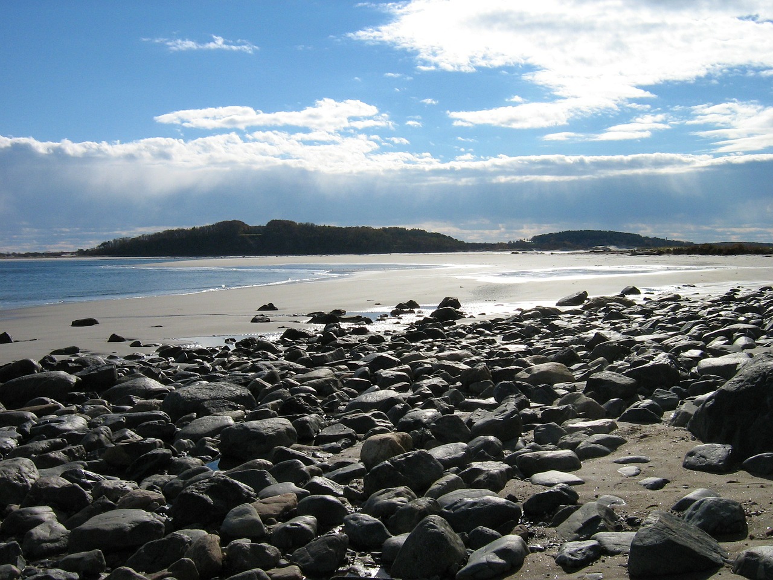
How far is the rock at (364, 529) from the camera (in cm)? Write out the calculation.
Edge pixels: (344, 532), (389, 532)
Real size: about 24.4 cm
Size in pixels = 389 - 344 = 45 px
Focal length: about 600 px
Depth = focal length * real size / size in pixels = 600 * 24.4 / 45 = 325.3 cm
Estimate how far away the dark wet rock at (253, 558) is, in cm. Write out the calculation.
Edge pixels: (225, 559), (280, 553)
Real size: about 29.1 cm
Size in pixels = sqrt((280 - 225)^2 + (559 - 553)^2) = 55 px
Depth = focal length * real size / size in pixels = 600 * 29.1 / 55 = 317.5 cm
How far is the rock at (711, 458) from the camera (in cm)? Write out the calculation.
Edge pixels: (684, 456), (733, 460)
Real size: about 29.8 cm
Size in pixels = sqrt((733 - 684)^2 + (460 - 456)^2) = 49 px
Depth = focal length * real size / size in pixels = 600 * 29.8 / 49 = 364.9 cm
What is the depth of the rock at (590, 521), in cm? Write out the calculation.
Edge pixels: (556, 531), (615, 513)
Real size: about 31.1 cm
Size in pixels = sqrt((615 - 556)^2 + (531 - 513)^2) = 62 px
Depth = focal length * real size / size in pixels = 600 * 31.1 / 62 = 301.0 cm
